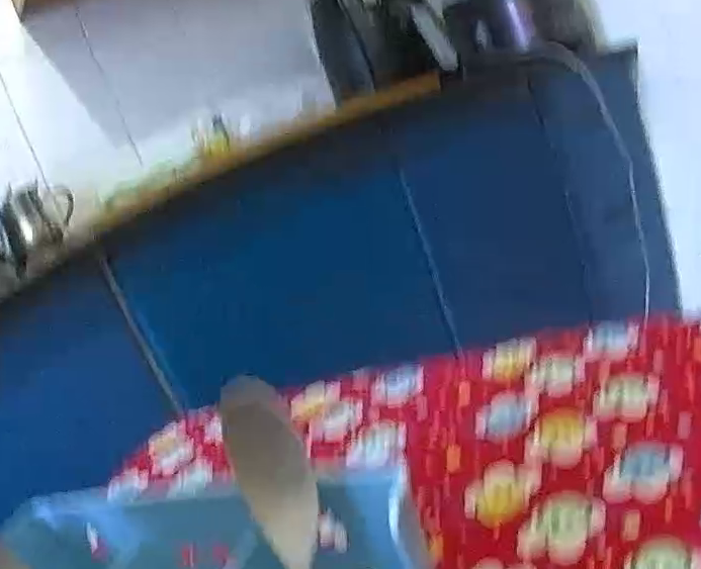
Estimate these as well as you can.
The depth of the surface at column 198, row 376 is 32.5in.
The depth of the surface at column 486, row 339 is 43.8in.
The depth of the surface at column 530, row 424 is 13.5in.
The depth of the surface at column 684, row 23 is 46.6in.
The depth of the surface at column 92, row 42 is 47.1in.
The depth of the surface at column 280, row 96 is 56.1in.
